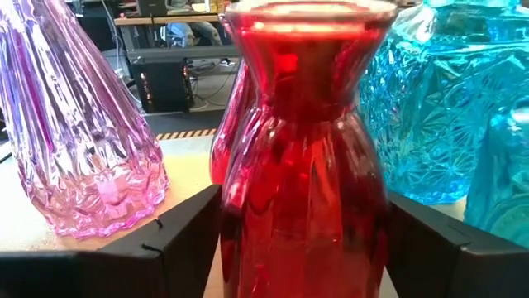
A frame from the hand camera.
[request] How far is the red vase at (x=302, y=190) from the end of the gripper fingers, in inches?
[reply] around 1.6 inches
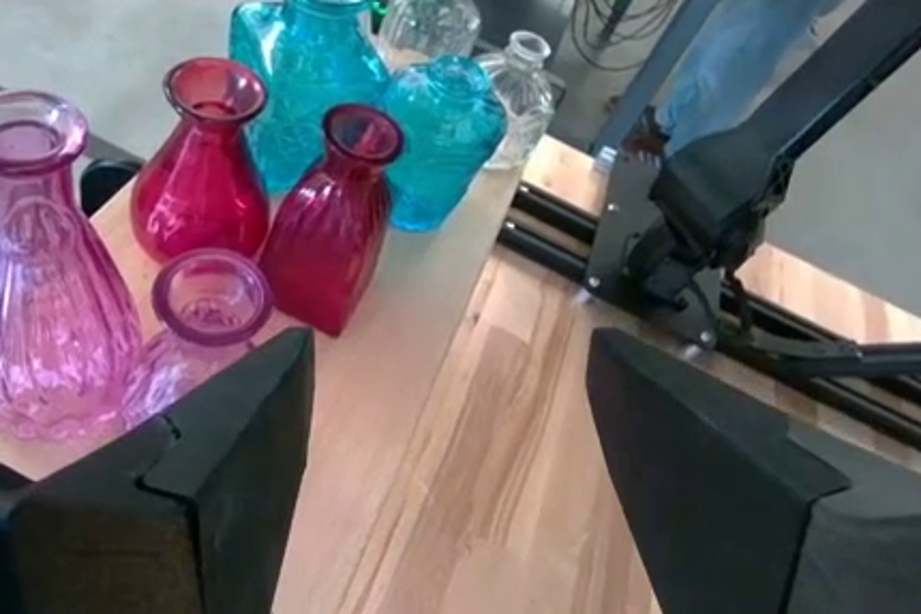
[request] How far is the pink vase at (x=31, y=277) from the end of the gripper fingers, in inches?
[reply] around 7.1 inches
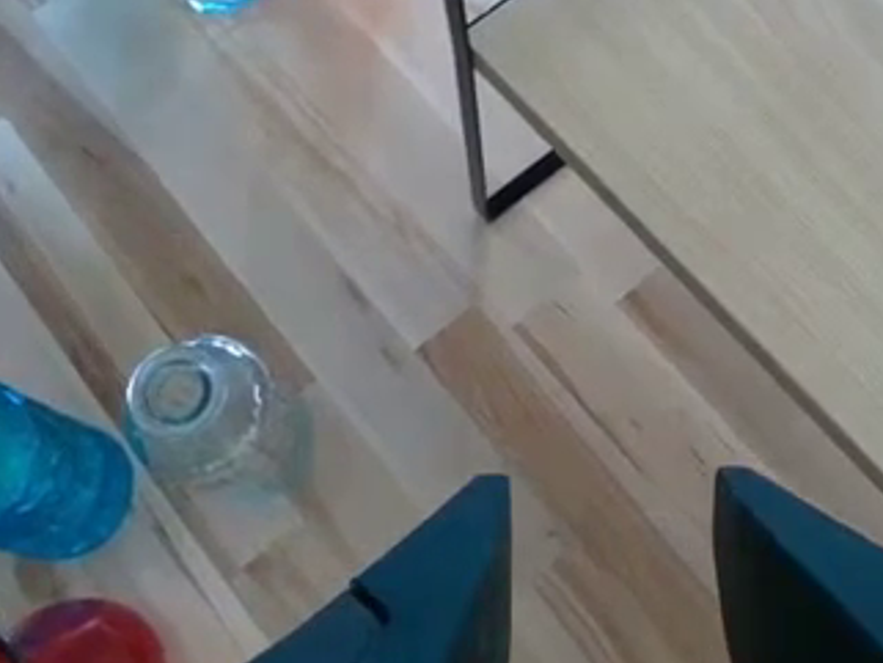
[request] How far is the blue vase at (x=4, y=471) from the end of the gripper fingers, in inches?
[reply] around 12.1 inches
